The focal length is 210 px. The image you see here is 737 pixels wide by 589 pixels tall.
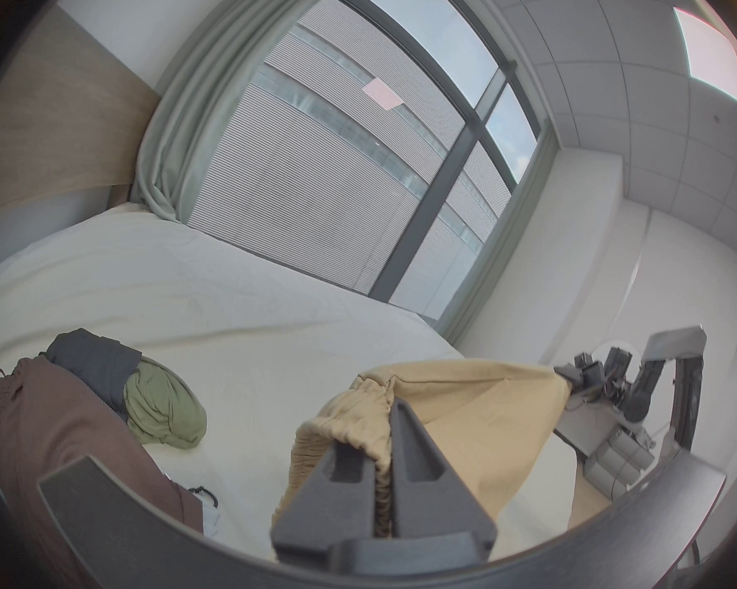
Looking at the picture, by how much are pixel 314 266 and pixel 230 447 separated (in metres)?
1.153

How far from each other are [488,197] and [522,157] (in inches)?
28.50

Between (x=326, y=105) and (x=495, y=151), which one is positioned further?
(x=495, y=151)

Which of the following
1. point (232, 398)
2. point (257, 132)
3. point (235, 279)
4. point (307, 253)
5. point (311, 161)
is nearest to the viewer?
point (232, 398)

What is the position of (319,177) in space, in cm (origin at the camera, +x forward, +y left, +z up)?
(106.8, 27.5, 63.7)

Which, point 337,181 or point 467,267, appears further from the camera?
point 467,267

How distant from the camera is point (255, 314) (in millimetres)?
553

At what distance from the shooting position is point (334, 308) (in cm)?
92.0

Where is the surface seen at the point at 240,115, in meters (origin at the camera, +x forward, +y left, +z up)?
(0.727, 0.612, 0.832)

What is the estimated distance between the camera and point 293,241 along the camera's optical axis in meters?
1.173

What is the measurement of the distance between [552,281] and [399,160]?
169.0 centimetres

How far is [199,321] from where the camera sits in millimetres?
398

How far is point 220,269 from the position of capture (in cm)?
65.1

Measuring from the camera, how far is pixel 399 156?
1215mm

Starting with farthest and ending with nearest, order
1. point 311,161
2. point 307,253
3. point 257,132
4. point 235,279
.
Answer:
point 307,253, point 311,161, point 257,132, point 235,279

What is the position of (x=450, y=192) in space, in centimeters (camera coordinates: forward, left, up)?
(144.3, -61.0, 76.5)

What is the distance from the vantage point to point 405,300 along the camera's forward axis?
167.7 cm

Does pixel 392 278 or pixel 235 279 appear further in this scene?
pixel 392 278

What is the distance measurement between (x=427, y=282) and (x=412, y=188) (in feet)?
2.464

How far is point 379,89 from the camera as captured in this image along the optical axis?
93.7cm

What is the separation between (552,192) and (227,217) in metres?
2.809

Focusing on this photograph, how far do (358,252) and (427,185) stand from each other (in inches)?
28.16

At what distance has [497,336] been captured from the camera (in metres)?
1.818
